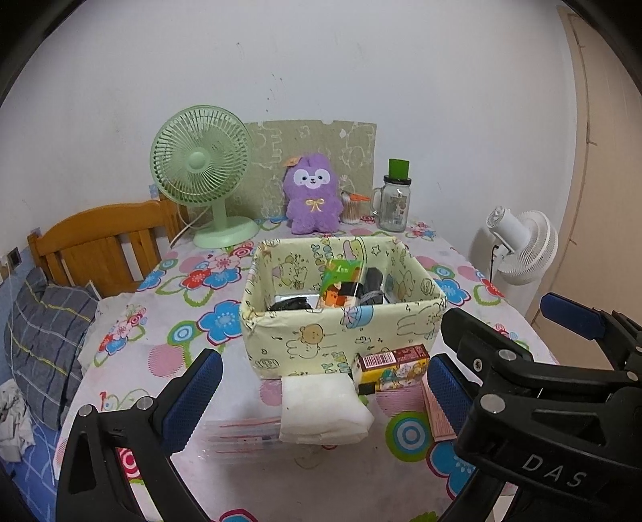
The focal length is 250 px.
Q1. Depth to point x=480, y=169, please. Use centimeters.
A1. I'd estimate 67.7cm.

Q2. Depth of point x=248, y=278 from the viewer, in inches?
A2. 9.6in from the camera.

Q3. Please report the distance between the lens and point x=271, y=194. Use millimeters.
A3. 664mm, roughly.

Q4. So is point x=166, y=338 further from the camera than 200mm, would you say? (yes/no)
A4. yes

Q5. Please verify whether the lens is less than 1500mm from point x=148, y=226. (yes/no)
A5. yes

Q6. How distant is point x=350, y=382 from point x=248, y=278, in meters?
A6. Approximately 0.148m.

